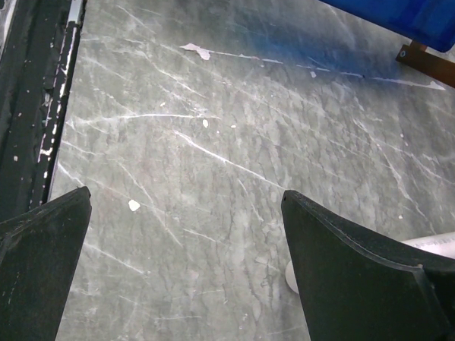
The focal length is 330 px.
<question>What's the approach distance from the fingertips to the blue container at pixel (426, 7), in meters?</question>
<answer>Around 0.218 meters</answer>
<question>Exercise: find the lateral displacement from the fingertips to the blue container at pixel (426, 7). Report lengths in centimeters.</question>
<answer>Right 21.6 centimeters</answer>
